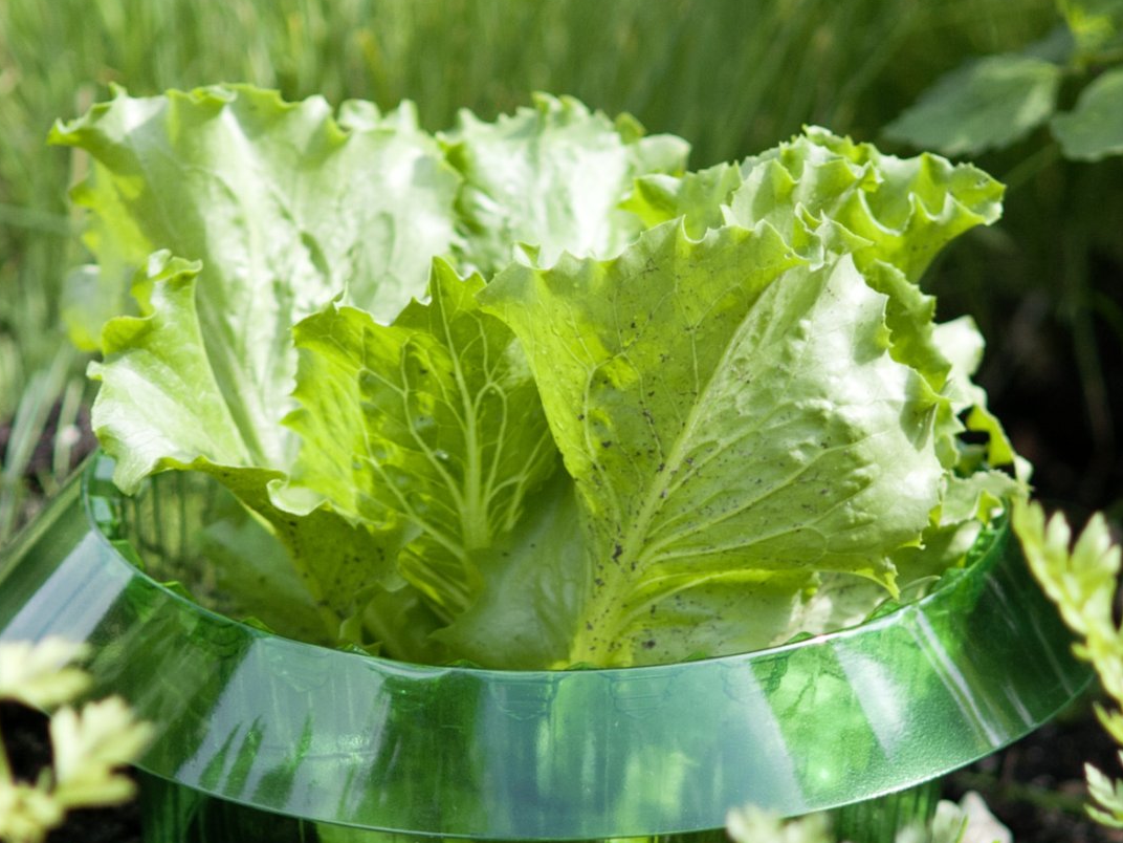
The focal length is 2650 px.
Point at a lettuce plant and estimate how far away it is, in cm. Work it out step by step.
Location: (538, 372)
Edge pixels: (83, 297), (1009, 449)
Size in the image = sqrt((1009 - 83)**2 + (449 - 297)**2) = 938 px
Actual size ~ 20.3 cm
Distance from the camera = focal length * actual size / size in the image = 2650 * 20.3 / 938 = 57.4 cm
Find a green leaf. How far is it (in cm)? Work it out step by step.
Location: (697, 411)
Edge pixels: (482, 297), (924, 525)
Size in the image = sqrt((924 - 482)**2 + (525 - 297)**2) = 497 px
Actual size ~ 10.0 cm
Distance from the camera = focal length * actual size / size in the image = 2650 * 10.0 / 497 = 53.3 cm
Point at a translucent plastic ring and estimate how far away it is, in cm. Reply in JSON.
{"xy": [504, 723], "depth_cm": 53.7}
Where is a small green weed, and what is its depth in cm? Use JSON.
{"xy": [22, 805], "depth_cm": 43.8}
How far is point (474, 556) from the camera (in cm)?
58.4
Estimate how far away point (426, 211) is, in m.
0.621
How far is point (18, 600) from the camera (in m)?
0.591
